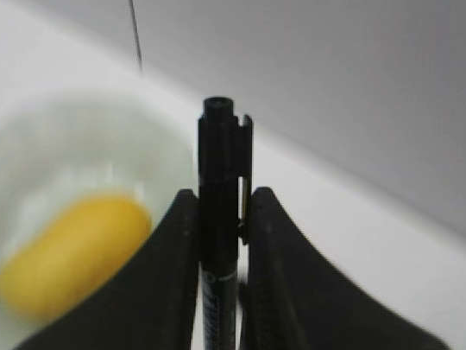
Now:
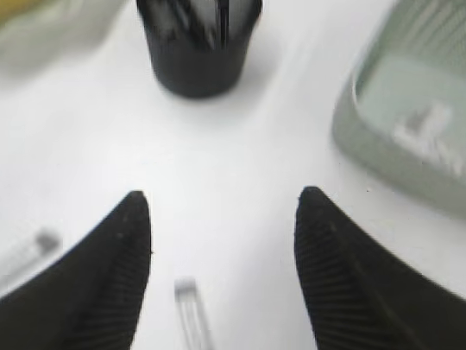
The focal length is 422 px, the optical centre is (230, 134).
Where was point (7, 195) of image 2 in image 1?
out of view
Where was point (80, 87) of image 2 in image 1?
out of view
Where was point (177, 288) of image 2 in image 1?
out of view
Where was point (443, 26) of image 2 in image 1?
out of view
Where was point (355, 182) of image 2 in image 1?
out of view
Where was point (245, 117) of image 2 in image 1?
out of view
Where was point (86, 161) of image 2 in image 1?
out of view
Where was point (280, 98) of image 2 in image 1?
out of view
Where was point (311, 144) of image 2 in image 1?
out of view
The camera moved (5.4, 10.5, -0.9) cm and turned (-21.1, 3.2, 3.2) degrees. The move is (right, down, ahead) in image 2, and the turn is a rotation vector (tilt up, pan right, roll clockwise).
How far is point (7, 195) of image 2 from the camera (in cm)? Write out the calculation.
In image 1: out of view, so can't triangulate
Depth ≈ 30.5 cm
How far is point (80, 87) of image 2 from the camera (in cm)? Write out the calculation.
In image 1: out of view, so can't triangulate
Depth ≈ 33.4 cm
